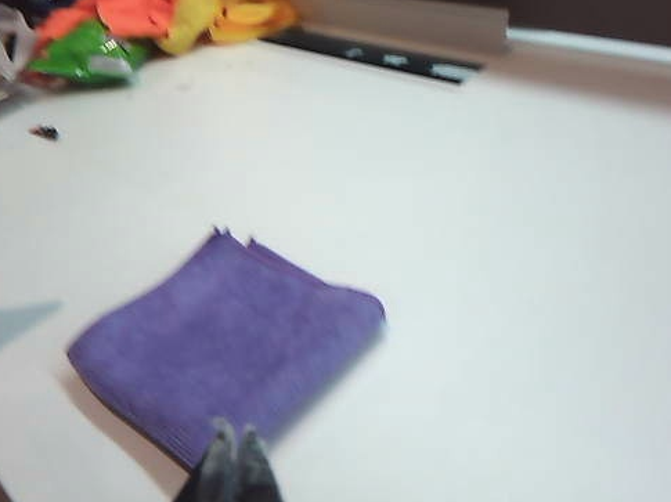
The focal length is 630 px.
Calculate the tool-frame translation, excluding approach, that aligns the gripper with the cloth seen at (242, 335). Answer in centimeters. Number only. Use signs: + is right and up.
(-3.2, -21.2)

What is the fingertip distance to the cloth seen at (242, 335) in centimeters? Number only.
32.0

